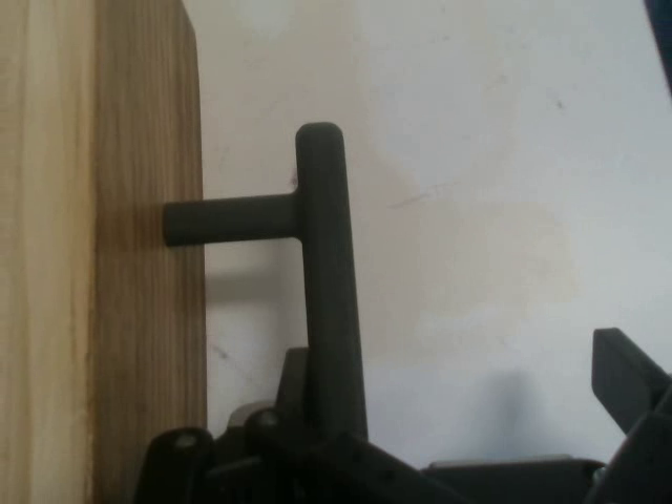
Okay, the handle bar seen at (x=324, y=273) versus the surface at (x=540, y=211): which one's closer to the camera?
The handle bar seen at (x=324, y=273), I think.
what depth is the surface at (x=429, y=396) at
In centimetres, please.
Approximately 24.2 centimetres.
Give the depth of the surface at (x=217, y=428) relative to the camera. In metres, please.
The camera is 0.241 metres from the surface at (x=217, y=428).
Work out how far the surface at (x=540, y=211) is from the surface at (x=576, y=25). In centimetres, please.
That's roughly 8.7 centimetres.
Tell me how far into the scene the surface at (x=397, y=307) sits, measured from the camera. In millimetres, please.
Somewhere near 249 millimetres.
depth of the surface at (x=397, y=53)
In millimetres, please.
Close to 274 millimetres.
